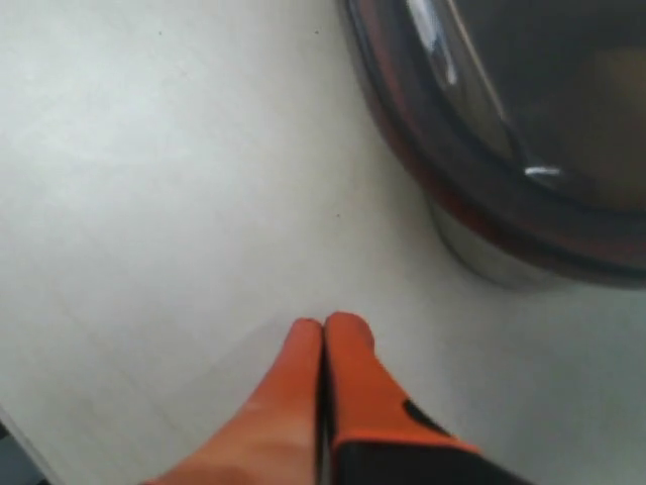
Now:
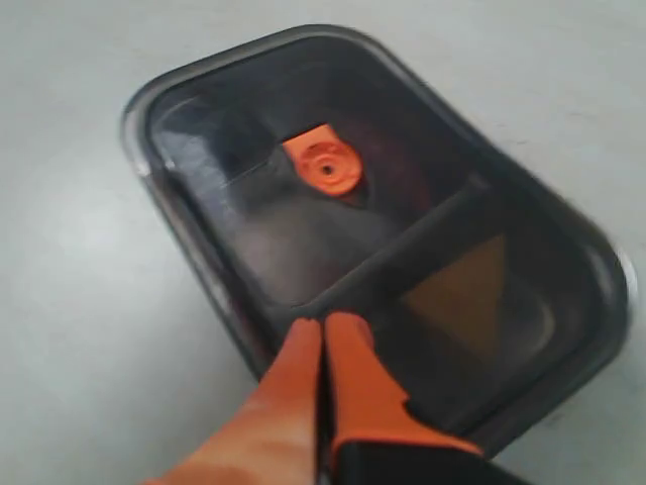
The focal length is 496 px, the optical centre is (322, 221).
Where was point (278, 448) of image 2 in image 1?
on the gripper
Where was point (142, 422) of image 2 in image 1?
[281, 154]
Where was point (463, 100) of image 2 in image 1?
out of view
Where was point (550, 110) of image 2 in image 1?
out of view
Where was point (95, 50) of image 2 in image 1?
out of view
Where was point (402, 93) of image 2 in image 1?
out of view
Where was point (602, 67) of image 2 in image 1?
out of view
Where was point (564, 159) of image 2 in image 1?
out of view
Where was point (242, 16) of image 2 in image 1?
out of view
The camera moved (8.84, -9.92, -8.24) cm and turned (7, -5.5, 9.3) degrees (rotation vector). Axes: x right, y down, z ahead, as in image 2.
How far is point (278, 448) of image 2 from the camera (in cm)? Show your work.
Same point in image 1: it moves with the camera, so can't triangulate
Estimated depth ≈ 6.8 cm
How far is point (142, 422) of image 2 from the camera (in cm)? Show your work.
Same point in image 1: (281, 154)
Lens distortion: small
Without the rotation = (281, 154) rotated by (-7, 5.5, -9.3) degrees = (323, 218)
Parallax in y = 218 - 422 = -204 px
Pixels from centre = 218 - 221 = -3 px
Depth = (focal length × move down - pixels from centre × move ahead) / parallax = (496 × (-9.92) - (-3) × (-8.24)) / (-204) = (-4920.32 - 24.72) / (-204) = -4945.04 / (-204) = 24.2 cm
